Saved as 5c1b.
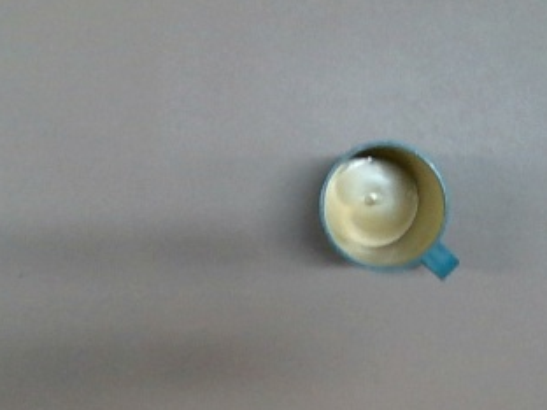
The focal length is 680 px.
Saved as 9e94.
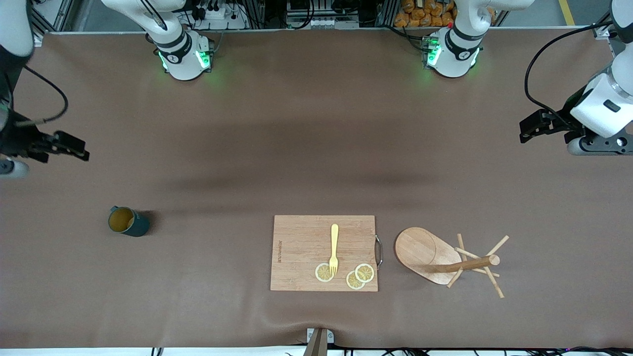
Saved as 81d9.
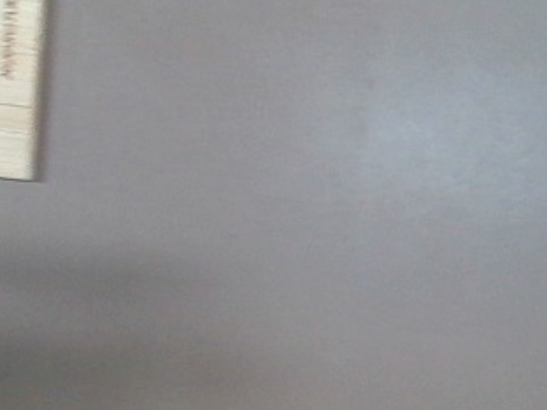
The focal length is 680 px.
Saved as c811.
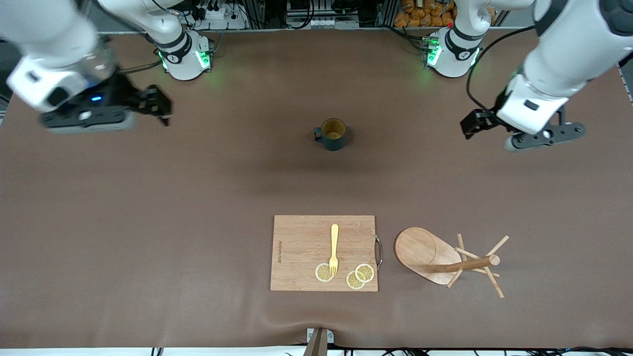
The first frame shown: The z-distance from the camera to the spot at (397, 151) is 496mm.
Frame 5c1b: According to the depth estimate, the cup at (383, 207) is 530mm from the camera.
